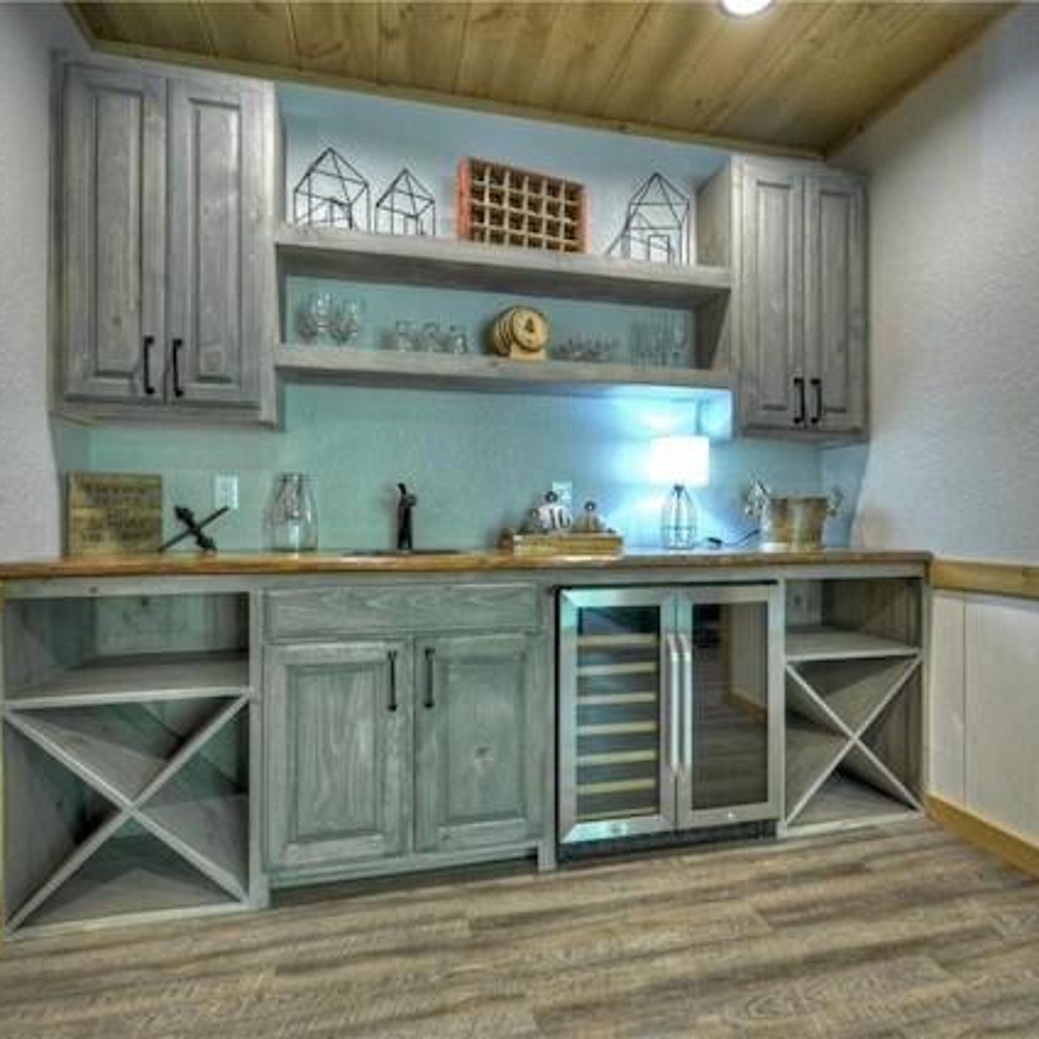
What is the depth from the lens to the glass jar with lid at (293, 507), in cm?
229.1
